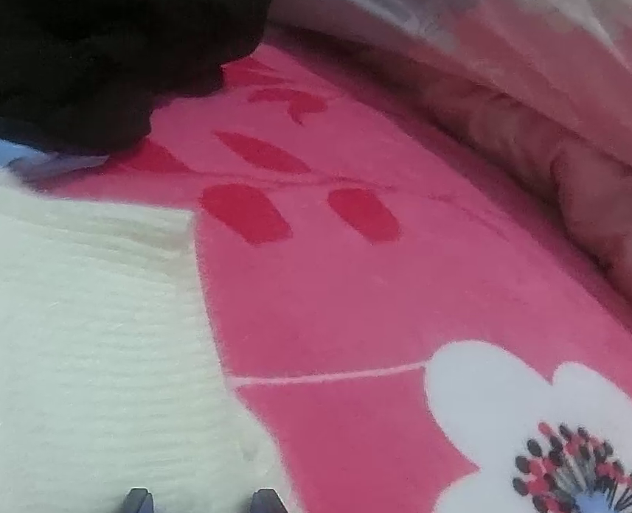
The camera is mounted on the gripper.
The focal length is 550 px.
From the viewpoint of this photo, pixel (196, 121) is 35 cm away.
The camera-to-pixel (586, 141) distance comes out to 42 cm.
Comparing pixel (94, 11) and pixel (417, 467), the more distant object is pixel (94, 11).
